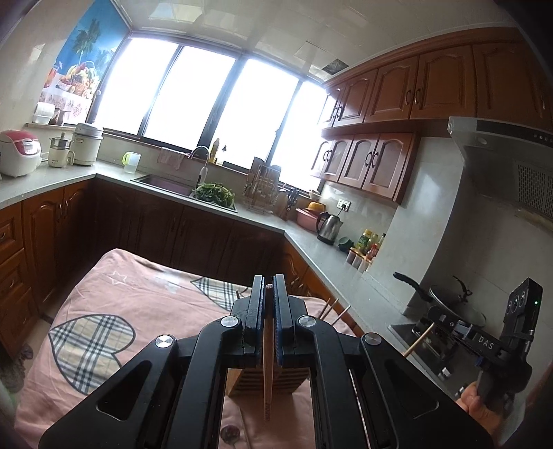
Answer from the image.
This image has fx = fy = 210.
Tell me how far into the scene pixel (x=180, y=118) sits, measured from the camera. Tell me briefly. 1.76m from the camera.
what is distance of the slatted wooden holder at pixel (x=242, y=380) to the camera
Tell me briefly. 0.28m or so.
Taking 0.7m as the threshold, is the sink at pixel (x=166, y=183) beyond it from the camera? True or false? true
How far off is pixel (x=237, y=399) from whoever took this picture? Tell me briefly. Approximately 0.29m.
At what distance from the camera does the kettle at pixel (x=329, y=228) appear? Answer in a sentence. The camera is 1.61m from the kettle at pixel (x=329, y=228).
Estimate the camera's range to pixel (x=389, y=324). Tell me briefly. 0.65m from the camera.
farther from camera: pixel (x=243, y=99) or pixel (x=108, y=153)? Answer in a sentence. That would be pixel (x=243, y=99).
